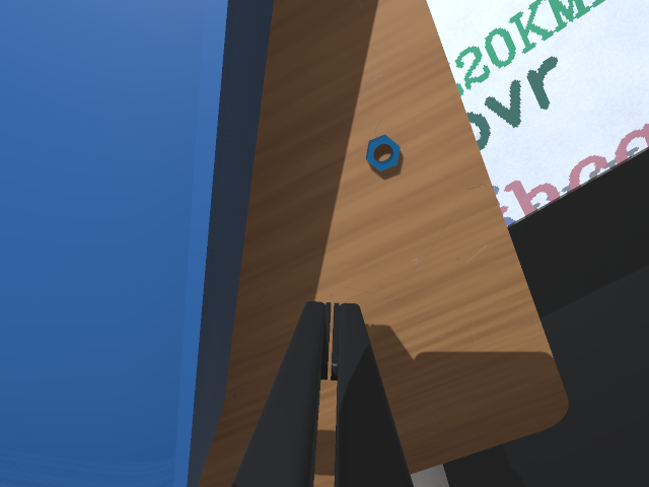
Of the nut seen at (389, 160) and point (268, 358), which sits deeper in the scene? point (268, 358)
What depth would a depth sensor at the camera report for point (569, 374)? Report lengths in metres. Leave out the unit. 1.079
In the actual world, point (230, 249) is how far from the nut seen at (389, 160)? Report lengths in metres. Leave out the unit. 0.057
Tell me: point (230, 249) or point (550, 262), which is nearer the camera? point (230, 249)
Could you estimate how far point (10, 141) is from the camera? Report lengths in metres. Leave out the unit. 0.126
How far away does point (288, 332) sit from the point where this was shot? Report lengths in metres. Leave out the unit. 0.157
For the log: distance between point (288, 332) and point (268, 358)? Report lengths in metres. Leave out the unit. 0.016
